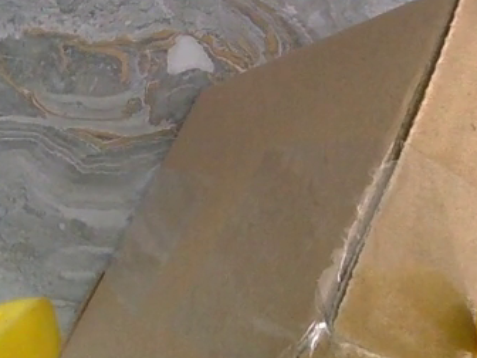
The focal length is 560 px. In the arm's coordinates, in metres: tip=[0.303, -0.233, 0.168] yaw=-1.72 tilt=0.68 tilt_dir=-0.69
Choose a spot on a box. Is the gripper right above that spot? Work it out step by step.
Box: at (420, 161)
Going straight down, the gripper lands at: (260, 325)
Gap right in the image ≈ 0.025 m
Gap up in the image ≈ 0.028 m
Image right, in the arm's axes = (cos(yaw), sin(yaw)) = (cos(-1.72), sin(-1.72)) = (-0.149, -0.989)
Image up, in the arm's axes = (-sin(yaw), cos(yaw)) = (0.989, -0.149)
Move = gap right × image right + gap up × image up = 0.025 × (-0.149, -0.989) + 0.028 × (0.989, -0.149) = (0.024, -0.029) m
Target = tip + move = (0.303, -0.233) + (0.024, -0.029) = (0.327, -0.262) m
Distance to move = √(0.024² + (-0.029)²) = 0.038 m
Lined up (within 0.02 m)? 0.038 ≥ 0.02, so no
